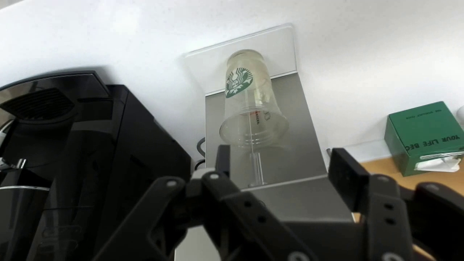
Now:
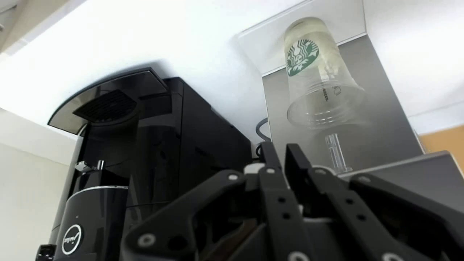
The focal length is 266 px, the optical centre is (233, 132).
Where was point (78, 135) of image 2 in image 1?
[1, 130]
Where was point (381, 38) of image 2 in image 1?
[308, 78]
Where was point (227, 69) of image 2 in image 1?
[172, 85]
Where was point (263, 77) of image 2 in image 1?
[206, 97]
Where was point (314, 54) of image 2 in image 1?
[248, 81]
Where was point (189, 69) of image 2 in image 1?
[136, 79]
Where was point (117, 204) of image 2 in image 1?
[33, 206]
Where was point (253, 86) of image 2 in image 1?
[197, 104]
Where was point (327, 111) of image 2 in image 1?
[256, 133]
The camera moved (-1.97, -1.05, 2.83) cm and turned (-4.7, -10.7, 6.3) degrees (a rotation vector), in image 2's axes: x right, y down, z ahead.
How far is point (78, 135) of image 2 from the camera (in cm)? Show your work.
In image 1: (1, 130)
Lens distortion: small
With the camera's turn undone = (1, 130) rotated by (4.7, 10.7, -6.3) degrees = (77, 130)
Shift in y = 130 - 135 = -5 px, too small to triangulate
Depth by eye ≈ 56.1 cm
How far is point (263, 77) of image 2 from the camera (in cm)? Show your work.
In image 1: (206, 97)
Lens distortion: small
With the camera's turn undone = (206, 97) rotated by (4.7, 10.7, -6.3) degrees = (251, 75)
Shift in x = 251 - 263 = -12 px
Pixels from centre = 251 - 233 = 18 px
Depth = (focal length · move right - pixels from centre · move ahead) / shift = (266 · (-1.97) - 18 · 2.83) / (-12) = (-524.02 - 50.94) / (-12) = -574.96 / (-12) = 47.9 cm
